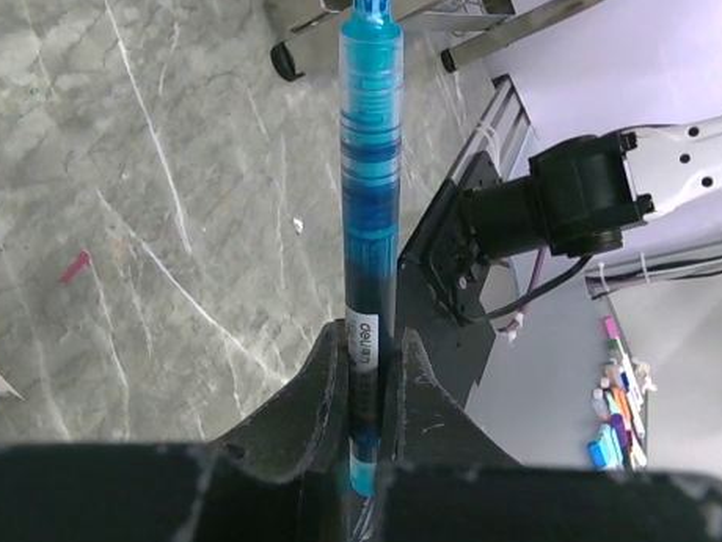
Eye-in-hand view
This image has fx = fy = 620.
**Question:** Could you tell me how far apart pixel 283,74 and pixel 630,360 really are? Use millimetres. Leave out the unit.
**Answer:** 788

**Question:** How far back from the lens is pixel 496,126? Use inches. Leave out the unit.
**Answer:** 25.9

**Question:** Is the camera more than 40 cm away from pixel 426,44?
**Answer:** yep

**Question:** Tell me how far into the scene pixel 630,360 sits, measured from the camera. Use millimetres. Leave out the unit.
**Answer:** 947

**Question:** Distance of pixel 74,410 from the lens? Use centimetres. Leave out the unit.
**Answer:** 22.9

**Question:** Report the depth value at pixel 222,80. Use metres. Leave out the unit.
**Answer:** 0.331

